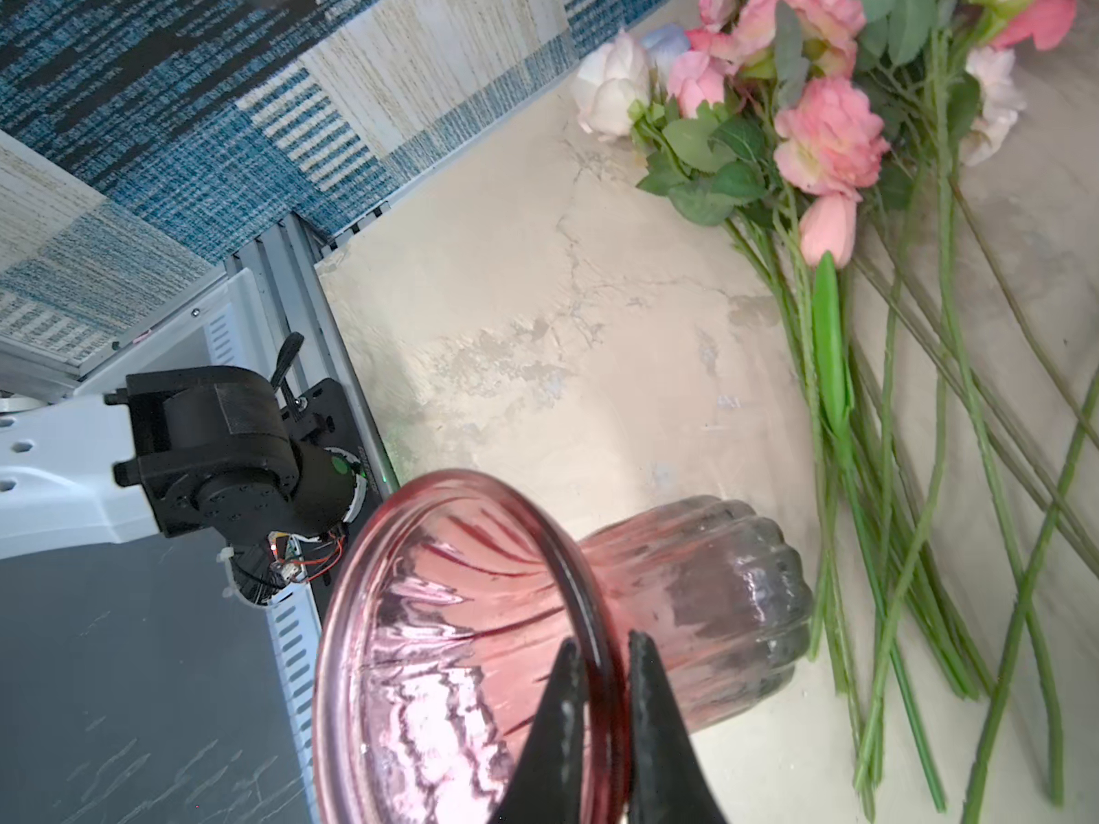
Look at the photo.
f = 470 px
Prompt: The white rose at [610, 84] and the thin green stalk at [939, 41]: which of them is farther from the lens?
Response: white rose

